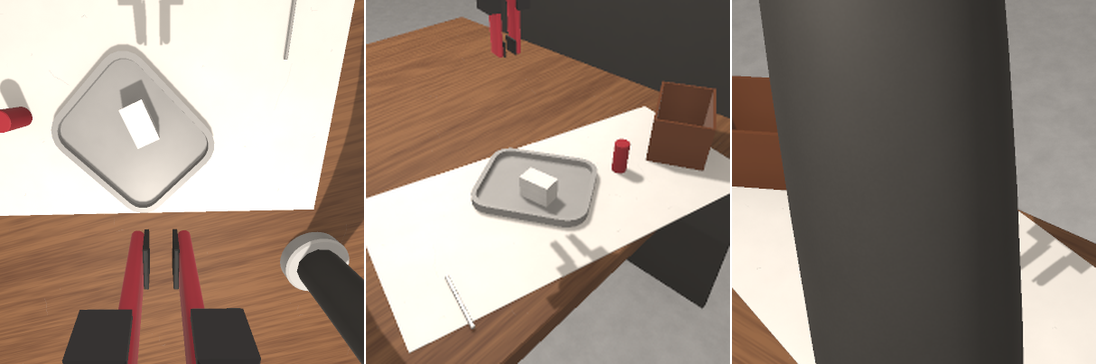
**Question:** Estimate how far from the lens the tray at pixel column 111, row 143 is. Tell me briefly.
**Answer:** 31.4 cm from the camera.

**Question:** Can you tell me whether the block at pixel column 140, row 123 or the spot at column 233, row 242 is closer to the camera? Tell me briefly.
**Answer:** Should be the block at pixel column 140, row 123.

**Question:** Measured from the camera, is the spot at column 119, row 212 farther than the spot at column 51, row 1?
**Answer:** Yep

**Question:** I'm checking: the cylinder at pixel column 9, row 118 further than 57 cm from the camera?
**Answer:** Nope

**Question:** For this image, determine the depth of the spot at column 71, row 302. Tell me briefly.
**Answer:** Depth: 39.6 cm.

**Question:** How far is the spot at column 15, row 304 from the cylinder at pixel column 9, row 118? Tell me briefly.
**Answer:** Somewhere around 30.4 cm.

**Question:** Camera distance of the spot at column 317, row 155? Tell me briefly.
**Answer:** It's about 34.8 cm away.

